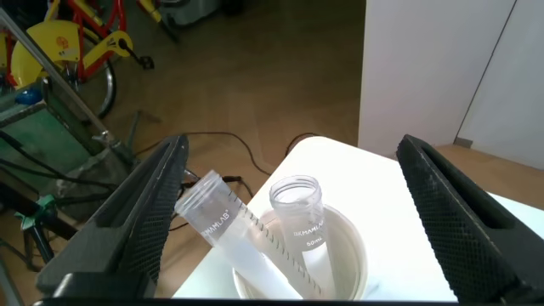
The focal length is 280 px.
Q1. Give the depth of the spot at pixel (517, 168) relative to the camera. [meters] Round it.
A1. 1.04

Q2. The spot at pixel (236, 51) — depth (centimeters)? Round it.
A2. 224

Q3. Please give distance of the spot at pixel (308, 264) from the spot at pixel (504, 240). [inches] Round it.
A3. 4

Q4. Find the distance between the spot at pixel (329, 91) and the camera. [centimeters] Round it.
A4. 166

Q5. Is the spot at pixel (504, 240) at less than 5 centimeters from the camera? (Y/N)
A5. N.

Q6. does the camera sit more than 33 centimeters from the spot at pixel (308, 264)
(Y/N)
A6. N.

